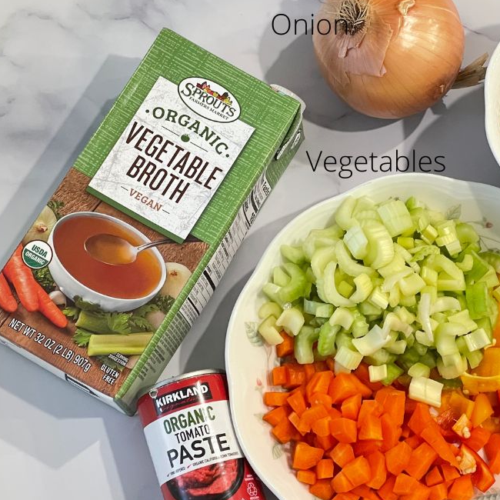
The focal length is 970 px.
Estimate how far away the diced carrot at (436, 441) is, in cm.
56.3
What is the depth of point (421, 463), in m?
0.564
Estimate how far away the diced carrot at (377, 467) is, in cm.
56.3
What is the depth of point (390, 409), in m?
0.570
